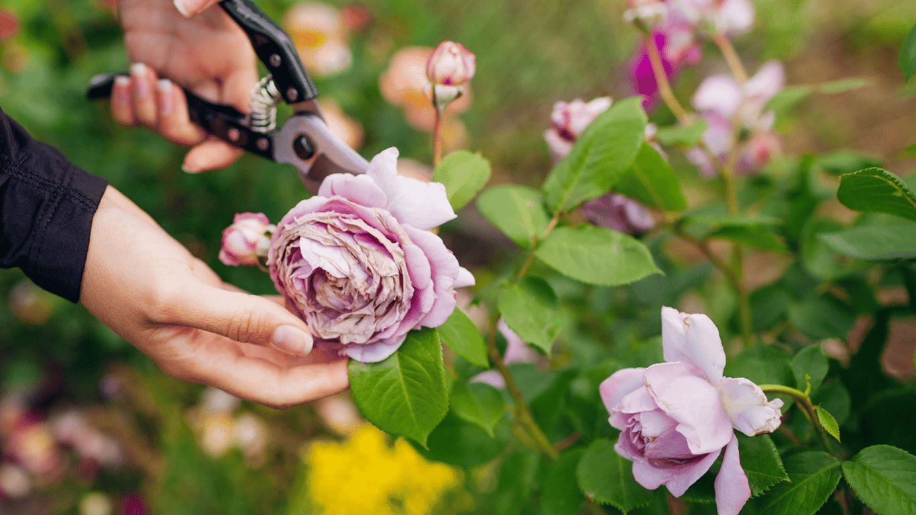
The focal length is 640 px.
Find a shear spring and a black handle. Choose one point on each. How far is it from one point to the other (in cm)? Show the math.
Shear spring: at (264, 105), depth ≈ 30.0 cm
Black handle: at (203, 117), depth ≈ 34.7 cm
Gap in the image plane ≈ 4.7 cm
Depth gap = 34.7 - 30.0 = 4.7 cm
Total distance = √(gap in the image plane² + depth gap²) = √(4.7² + 4.7²) = 6.6 cm
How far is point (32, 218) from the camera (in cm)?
26.8
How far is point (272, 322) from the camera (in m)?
0.237
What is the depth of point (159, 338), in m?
0.263
